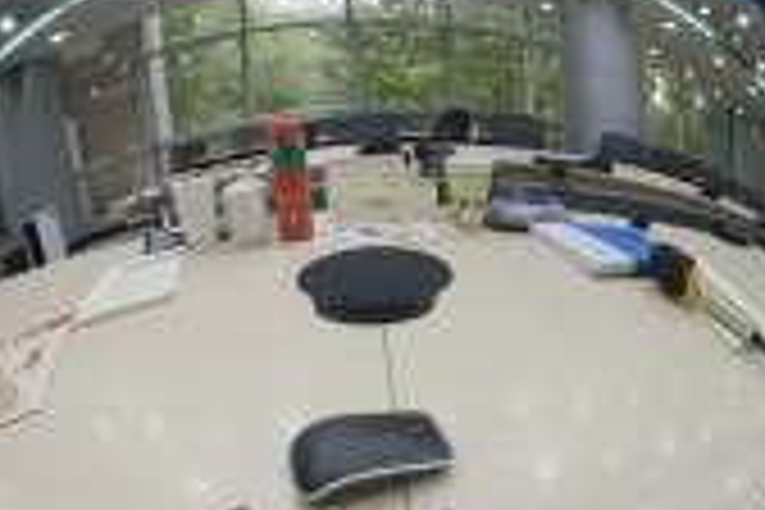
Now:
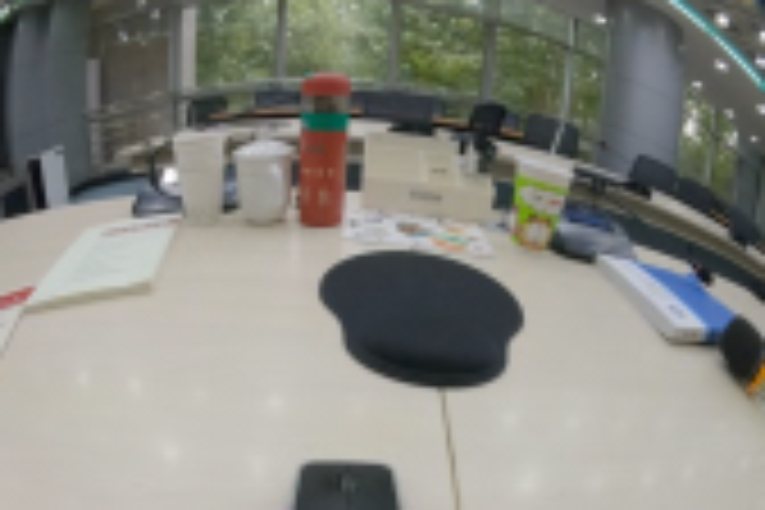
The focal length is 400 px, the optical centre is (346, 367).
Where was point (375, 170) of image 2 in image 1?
[337, 190]
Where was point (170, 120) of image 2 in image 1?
[154, 171]
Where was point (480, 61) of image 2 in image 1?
[443, 69]
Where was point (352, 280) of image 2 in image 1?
[320, 270]
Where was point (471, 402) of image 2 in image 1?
[407, 332]
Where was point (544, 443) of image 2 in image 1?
[460, 347]
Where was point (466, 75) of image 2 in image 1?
[434, 84]
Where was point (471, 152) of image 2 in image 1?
[413, 161]
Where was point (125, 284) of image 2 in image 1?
[153, 297]
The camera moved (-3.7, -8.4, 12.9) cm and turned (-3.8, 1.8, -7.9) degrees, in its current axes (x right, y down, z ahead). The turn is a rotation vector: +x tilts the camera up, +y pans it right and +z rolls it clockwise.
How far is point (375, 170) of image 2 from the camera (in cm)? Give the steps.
In image 1: (337, 190)
Lens distortion: too large to triangulate
Estimated depth ≈ 61.6 cm
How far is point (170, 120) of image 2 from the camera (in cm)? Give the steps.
In image 1: (154, 171)
Lens distortion: too large to triangulate
Estimated depth ≈ 409.8 cm
